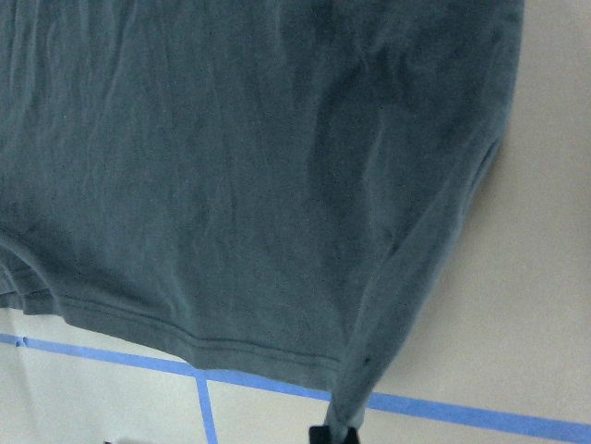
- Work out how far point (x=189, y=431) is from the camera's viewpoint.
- around 0.320 m
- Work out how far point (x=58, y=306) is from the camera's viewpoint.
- around 0.343 m
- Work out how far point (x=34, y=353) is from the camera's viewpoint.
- around 0.417 m
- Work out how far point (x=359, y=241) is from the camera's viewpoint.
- around 0.221 m
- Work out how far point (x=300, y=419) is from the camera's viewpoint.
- around 0.265 m
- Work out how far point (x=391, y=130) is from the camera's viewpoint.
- around 0.202 m
